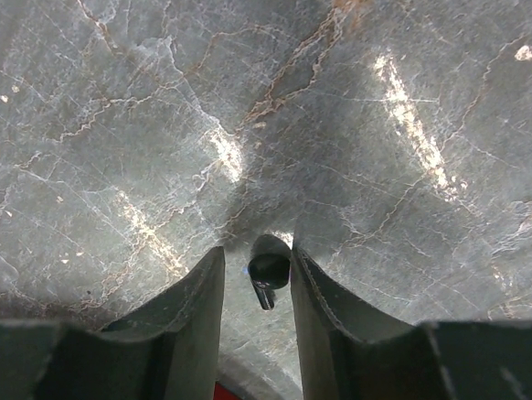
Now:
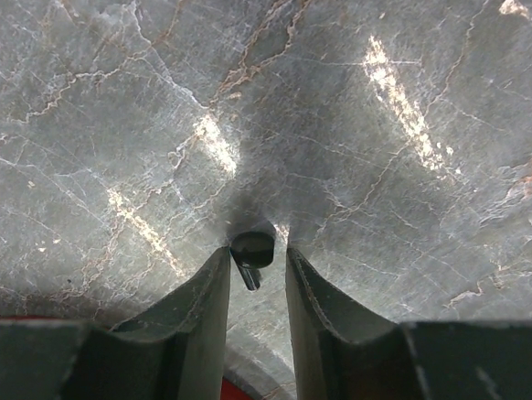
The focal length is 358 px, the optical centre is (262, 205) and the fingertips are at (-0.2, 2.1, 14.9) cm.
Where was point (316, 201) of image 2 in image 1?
[333, 227]
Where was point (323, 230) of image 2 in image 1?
[338, 254]
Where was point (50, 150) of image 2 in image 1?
[80, 168]
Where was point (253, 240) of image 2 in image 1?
[269, 262]
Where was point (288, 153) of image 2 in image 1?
[308, 180]
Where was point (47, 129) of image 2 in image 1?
[79, 149]
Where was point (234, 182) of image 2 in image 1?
[254, 205]
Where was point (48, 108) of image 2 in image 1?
[82, 129]
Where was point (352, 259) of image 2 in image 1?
[365, 284]
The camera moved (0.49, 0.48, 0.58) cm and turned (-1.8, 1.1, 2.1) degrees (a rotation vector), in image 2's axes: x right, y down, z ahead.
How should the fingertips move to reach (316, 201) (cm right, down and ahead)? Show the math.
Match in image 1: (333, 227)
Lens distortion: small
Without the rotation = (333, 227) rotated by (1.8, -1.1, -2.1) degrees = (326, 213)
Shift in y = 213 - 201 = 12 px
Pixels from centre = 213 - 205 = 8 px
Depth = (focal length * move down - pixels from centre * move ahead) / shift = (358 * 0.48 - 8 * 0.58) / 12 = (171.84 - 4.64) / 12 = 167.2 / 12 = 13.9 cm
Right of the camera = (x - centre x) * depth / focal length = (316 - 262) * 13.9 / 358 = 2.1 cm
Down from the camera = (y - centre y) * depth / focal length = (201 - 205) * 13.9 / 358 = -0.2 cm
From the fingertips = (right, down, depth) - fingertips = (2.1, -0.2, 13.9) - (-0.2, 2.1, 14.9) = (2.3, -2.3, -1.0) cm
Would the fingertips close on that exact spot? no
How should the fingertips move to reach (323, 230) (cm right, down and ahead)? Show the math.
Match in image 1: (338, 254)
Lens distortion: small
Without the rotation = (338, 254) rotated by (1.8, -1.1, -2.1) degrees = (332, 240)
Shift in y = 240 - 230 = 10 px
Pixels from centre = 240 - 205 = 35 px
Depth = (focal length * move down - pixels from centre * move ahead) / shift = (358 * 0.48 - 35 * 0.58) / 10 = (171.84 - 20.3) / 10 = 151.54 / 10 = 15.2 cm
Right of the camera = (x - centre x) * depth / focal length = (323 - 262) * 15.2 / 358 = 2.6 cm
Down from the camera = (y - centre y) * depth / focal length = (230 - 205) * 15.2 / 358 = 1.1 cm
From the fingertips = (right, down, depth) - fingertips = (2.6, 1.1, 15.2) - (-0.2, 2.1, 14.9) = (2.8, -1.0, 0.3) cm
Would the fingertips close on that exact spot? maybe
